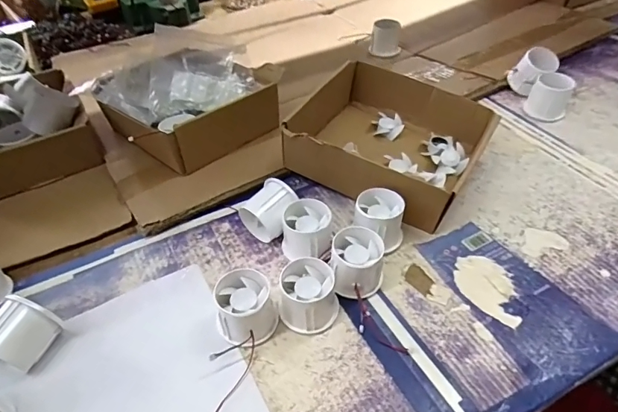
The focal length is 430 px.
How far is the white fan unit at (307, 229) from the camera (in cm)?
46.3
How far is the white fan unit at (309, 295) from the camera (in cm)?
40.6
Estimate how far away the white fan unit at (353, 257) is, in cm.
42.8
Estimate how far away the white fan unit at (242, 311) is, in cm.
40.2
